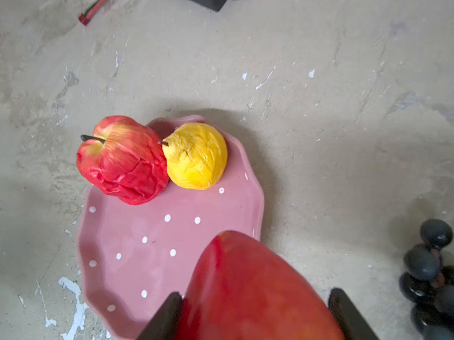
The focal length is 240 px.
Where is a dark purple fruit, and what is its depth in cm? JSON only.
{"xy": [435, 229], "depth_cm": 15.9}
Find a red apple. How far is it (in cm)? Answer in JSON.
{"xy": [120, 157], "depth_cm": 18.8}
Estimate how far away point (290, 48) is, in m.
0.254
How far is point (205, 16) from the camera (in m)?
0.302
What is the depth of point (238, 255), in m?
0.084
